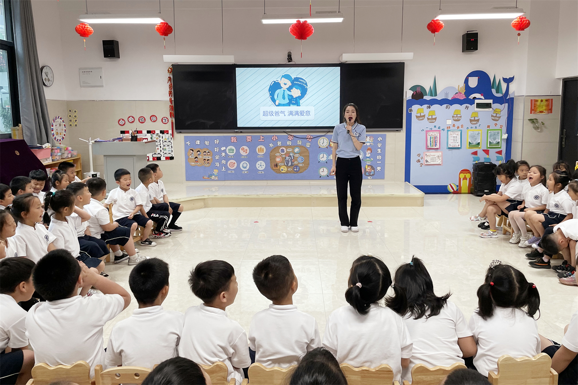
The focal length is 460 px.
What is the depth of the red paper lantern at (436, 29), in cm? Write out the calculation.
Edge pixels: (443, 24), (434, 43)
Physical span ~ 31.3 cm
Apparent span = sqrt((443 - 434)**2 + (43 - 24)**2) = 21 px
Distance from the camera = focal length * physical span / apparent span = 460 * 31.3 / 21 = 685.6 cm
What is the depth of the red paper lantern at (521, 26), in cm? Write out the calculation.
Edge pixels: (530, 22), (517, 42)
Physical span ~ 32.7 cm
Apparent span = sqrt((530 - 517)**2 + (42 - 22)**2) = 24 px
Distance from the camera = focal length * physical span / apparent span = 460 * 32.7 / 24 = 626.8 cm
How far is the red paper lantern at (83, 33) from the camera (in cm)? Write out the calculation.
Edge pixels: (75, 27), (85, 49)
Physical span ~ 32.6 cm
Apparent span = sqrt((85 - 75)**2 + (49 - 27)**2) = 24 px
Distance from the camera = focal length * physical span / apparent span = 460 * 32.6 / 24 = 624.8 cm
